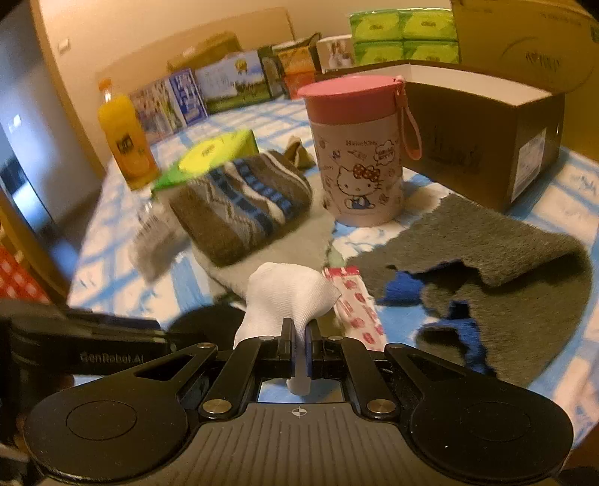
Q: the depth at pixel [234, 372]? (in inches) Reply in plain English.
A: Pixel [234, 372] sits 2.8 in from the camera.
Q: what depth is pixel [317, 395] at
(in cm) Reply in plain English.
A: Measured from the camera, pixel [317, 395] is 15.6 cm away.
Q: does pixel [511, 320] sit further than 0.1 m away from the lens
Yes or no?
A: Yes.
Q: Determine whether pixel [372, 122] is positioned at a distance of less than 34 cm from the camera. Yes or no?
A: Yes.
